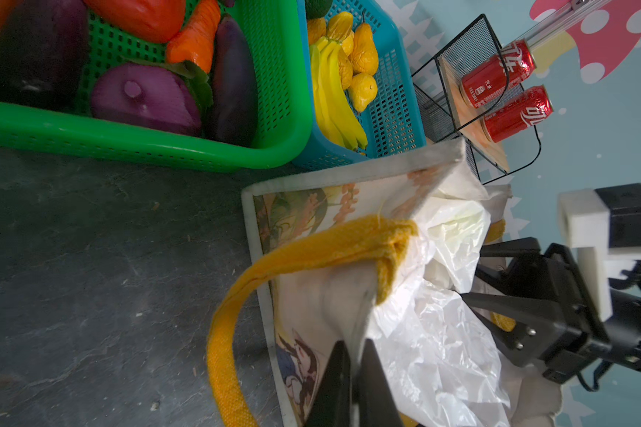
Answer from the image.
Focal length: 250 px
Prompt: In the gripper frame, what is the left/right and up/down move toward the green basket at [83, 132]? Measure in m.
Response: left: 0.151 and up: 0.063

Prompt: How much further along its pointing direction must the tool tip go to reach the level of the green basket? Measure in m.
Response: 0.085

